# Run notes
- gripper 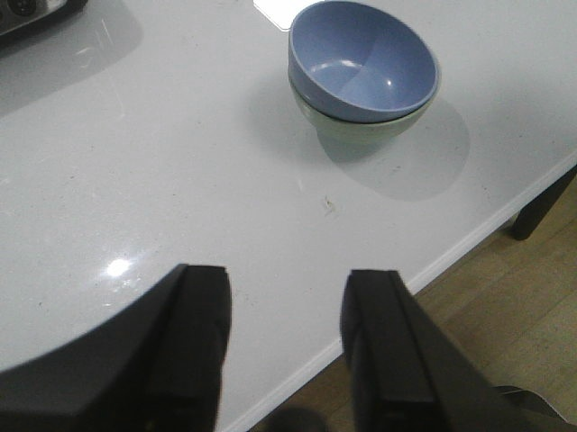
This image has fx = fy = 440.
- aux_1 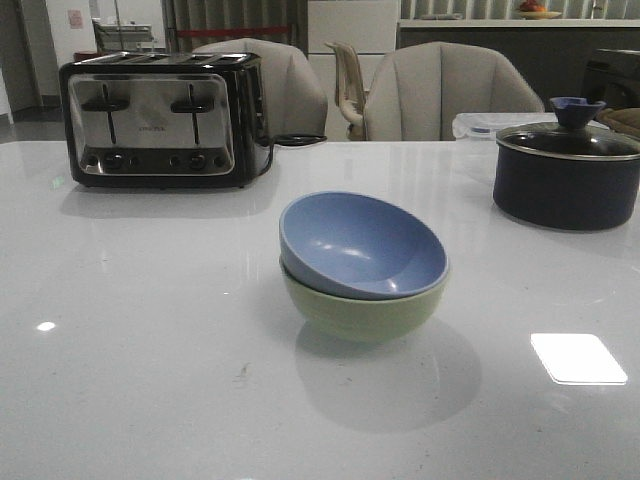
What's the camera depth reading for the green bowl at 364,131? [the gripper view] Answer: ~366 mm
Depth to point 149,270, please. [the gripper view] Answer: ~361 mm
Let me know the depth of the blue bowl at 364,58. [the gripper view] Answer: ~443 mm
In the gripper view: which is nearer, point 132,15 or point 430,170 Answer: point 430,170
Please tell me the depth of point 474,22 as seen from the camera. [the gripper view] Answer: ~506 mm
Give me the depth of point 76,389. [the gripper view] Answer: ~65 mm
